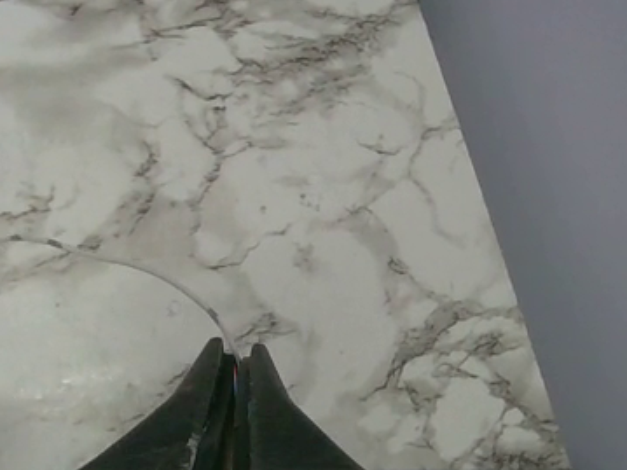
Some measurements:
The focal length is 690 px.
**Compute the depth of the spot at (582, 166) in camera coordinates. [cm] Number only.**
43.3

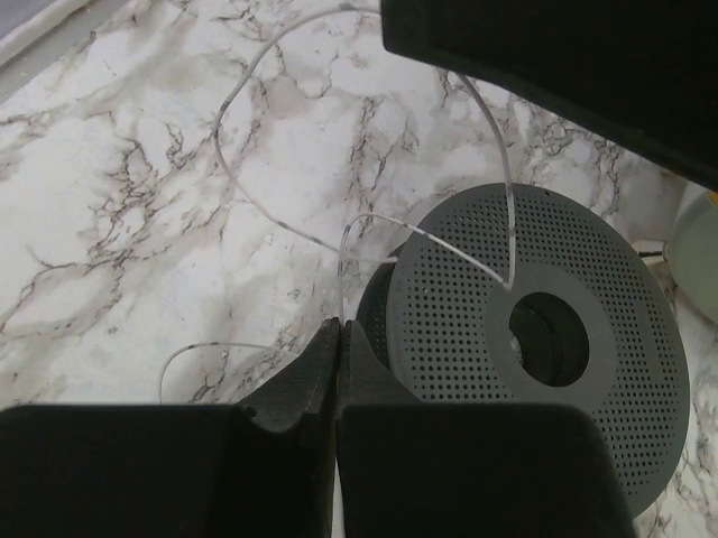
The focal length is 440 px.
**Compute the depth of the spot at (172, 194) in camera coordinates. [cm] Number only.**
28.2

